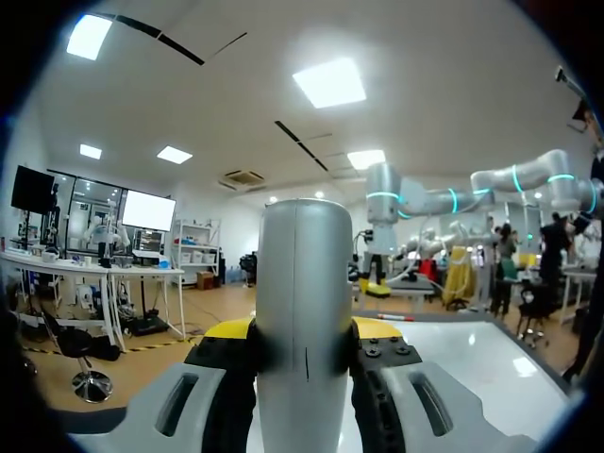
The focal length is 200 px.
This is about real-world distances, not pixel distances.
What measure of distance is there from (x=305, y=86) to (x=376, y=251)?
1.807 m

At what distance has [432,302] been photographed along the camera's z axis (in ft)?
11.288

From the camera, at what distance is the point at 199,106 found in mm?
1810

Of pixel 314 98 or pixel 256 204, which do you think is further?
pixel 256 204

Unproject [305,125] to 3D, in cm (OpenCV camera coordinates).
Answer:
(-2.1, -145.2, 238.7)

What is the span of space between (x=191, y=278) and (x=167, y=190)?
7.679 feet

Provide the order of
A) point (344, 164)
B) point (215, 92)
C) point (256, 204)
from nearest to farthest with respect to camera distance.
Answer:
point (215, 92) < point (344, 164) < point (256, 204)

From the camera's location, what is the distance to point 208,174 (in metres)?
3.902

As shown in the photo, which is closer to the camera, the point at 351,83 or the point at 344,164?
the point at 351,83

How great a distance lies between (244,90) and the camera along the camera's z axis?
1672 millimetres

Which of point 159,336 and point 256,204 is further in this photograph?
point 256,204

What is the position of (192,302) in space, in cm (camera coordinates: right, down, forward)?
(-195.8, 118.1, 289.5)

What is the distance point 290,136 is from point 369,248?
2572 millimetres

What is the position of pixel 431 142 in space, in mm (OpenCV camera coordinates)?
(1895, -1381, 2373)

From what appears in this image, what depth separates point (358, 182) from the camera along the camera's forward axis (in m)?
4.248

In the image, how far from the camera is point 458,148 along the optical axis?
7.511 feet

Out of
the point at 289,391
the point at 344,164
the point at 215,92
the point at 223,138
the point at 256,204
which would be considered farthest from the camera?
the point at 256,204

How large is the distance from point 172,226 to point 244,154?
2545 mm

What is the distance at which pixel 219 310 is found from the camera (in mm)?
2716

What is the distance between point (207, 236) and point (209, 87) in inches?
148.43

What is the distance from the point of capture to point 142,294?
5.155 feet

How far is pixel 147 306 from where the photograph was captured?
2092mm

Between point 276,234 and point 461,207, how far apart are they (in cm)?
77.1
